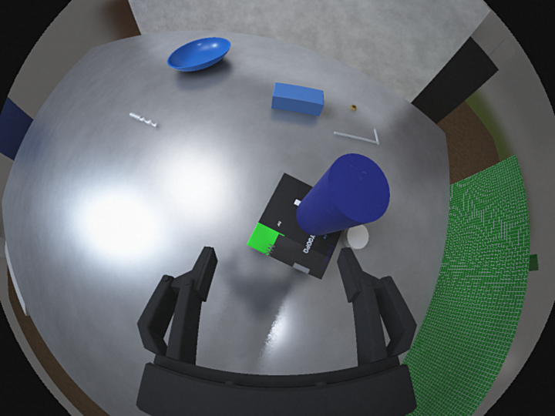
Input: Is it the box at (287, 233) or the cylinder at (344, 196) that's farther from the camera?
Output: The box
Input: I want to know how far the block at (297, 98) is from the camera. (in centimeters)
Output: 20.1 cm
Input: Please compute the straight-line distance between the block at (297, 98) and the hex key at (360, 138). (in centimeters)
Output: 10.1 cm
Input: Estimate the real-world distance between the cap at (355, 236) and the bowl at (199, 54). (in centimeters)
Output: 41.5 cm
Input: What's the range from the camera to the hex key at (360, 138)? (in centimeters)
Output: 22.4 cm
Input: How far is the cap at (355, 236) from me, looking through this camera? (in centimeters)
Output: 18.3 cm
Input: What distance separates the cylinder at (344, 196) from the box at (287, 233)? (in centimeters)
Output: 8.4 cm
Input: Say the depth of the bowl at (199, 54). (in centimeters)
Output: 24.4 cm
